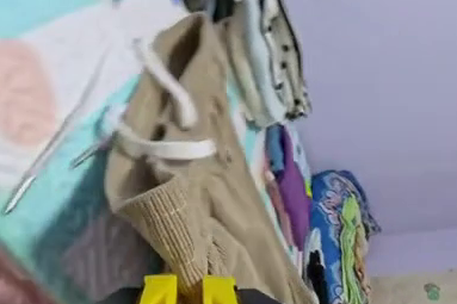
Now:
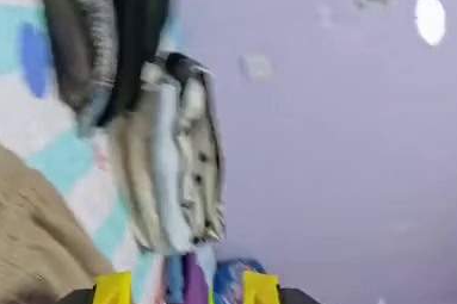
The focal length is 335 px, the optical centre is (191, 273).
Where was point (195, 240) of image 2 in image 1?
[288, 116]
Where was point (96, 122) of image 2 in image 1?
[211, 20]
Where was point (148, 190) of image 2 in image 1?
[248, 73]
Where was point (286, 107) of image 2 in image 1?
[357, 22]
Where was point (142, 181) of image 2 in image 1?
[243, 68]
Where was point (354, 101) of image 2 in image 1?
[419, 11]
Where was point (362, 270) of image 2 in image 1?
[450, 178]
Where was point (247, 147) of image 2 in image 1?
[326, 62]
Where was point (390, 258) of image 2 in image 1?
out of view
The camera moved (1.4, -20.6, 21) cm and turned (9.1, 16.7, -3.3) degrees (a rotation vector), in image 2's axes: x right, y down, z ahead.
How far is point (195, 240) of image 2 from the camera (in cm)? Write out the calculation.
Match in image 1: (288, 116)
Lens distortion: too large to triangulate
Estimated depth ≈ 71.3 cm
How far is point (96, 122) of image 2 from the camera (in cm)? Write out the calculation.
Match in image 1: (211, 20)
Lens distortion: too large to triangulate
Estimated depth ≈ 41.5 cm
